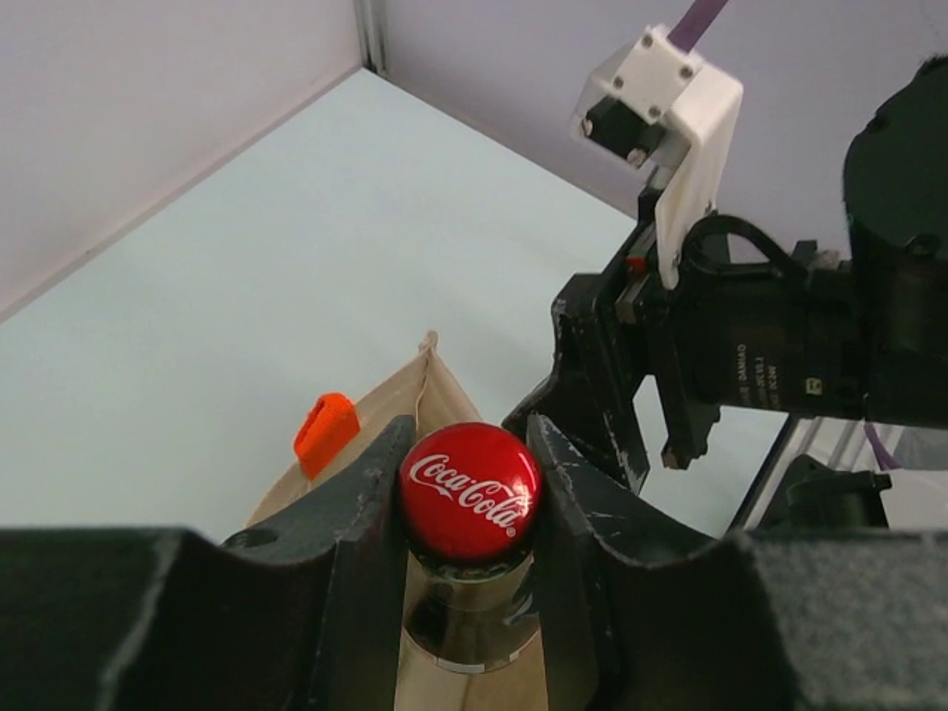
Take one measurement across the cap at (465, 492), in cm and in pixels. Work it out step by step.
Physical size: about 2.3 cm
Edges: (401, 497), (540, 487)
Apparent size = sqrt((540 - 401)^2 + (497 - 487)^2) = 139 px
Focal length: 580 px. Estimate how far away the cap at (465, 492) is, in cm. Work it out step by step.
Distance = focal length * physical size / apparent size = 580 * 2.3 / 139 = 9.6 cm
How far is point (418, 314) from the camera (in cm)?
62.9
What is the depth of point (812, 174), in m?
0.593
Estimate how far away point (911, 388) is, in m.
0.176
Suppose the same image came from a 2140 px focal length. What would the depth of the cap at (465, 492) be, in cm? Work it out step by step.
Distance = focal length * physical size / apparent size = 2140 * 2.3 / 139 = 35.4 cm
